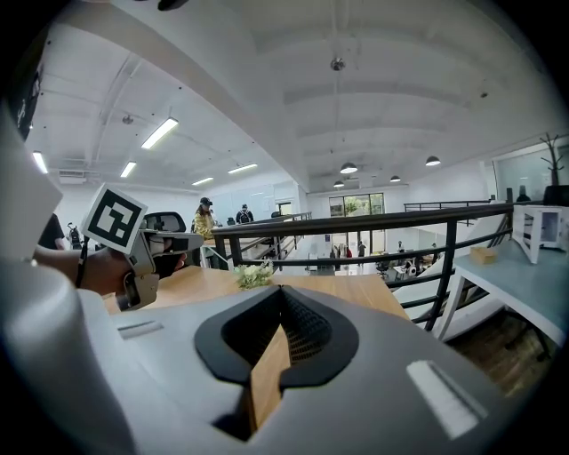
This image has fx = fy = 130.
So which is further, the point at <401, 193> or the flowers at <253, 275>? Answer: The point at <401, 193>, I'd say.
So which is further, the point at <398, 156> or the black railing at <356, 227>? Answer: The point at <398, 156>, I'd say.
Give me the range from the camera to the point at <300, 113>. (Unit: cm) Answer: It's about 297.5 cm away.
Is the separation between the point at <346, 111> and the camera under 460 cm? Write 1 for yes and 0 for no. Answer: 1
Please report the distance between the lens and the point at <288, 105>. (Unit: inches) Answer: I'd estimate 105.3 in.
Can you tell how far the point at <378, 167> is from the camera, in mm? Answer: It's roughly 5563 mm from the lens.
